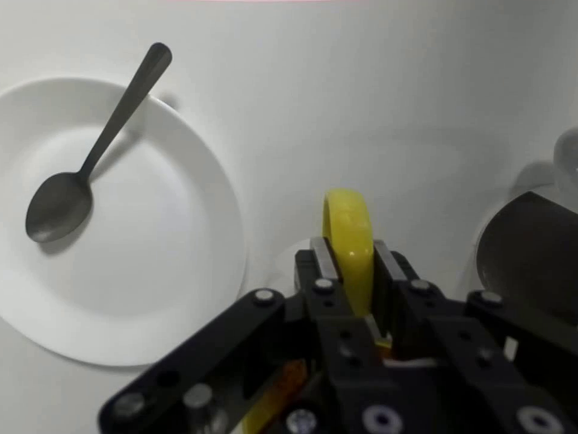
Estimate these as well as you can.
In camera coordinates, the white plate at (165,264) has a depth of 26.4 cm.
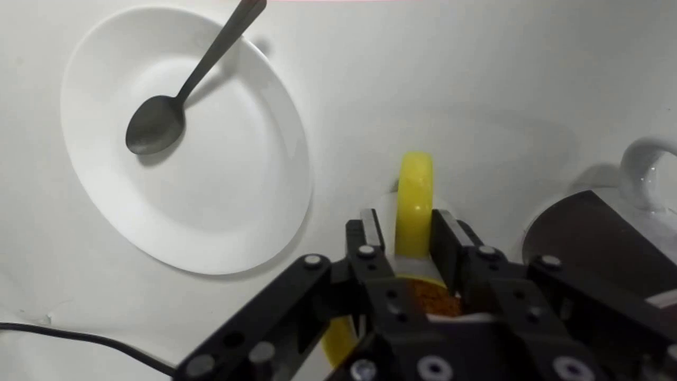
In camera coordinates, the yellow handle at (415,207) has a depth of 15.8 cm.
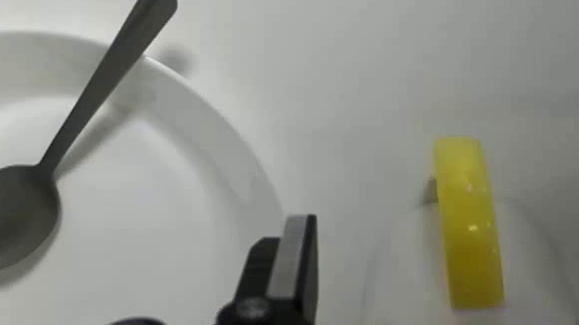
In camera coordinates, the spoon at (12,212) has a depth of 27.7 cm.
